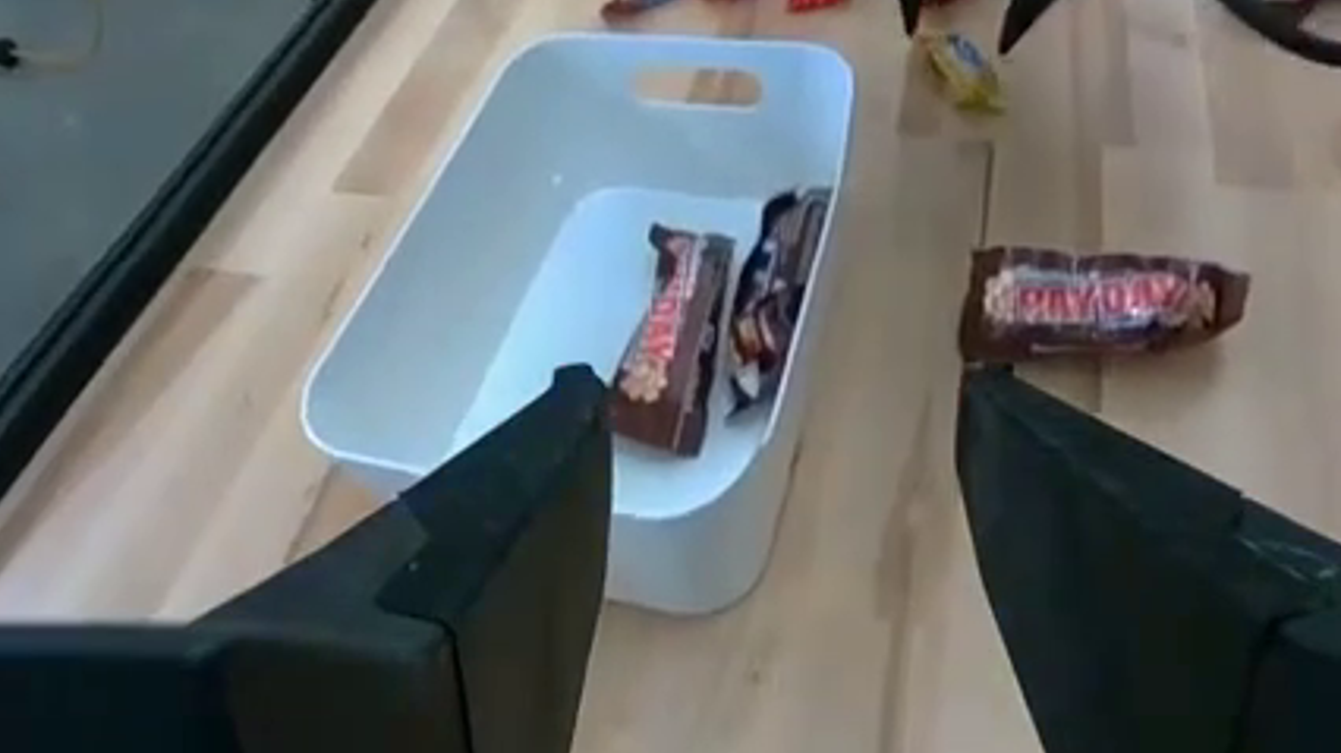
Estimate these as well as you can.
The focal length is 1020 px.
1. Is the strip of image to the left of the dark brown candy bar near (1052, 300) wider than the strip to its right?
Yes
2. Is the right half of the image free of the dark brown candy bar?
No
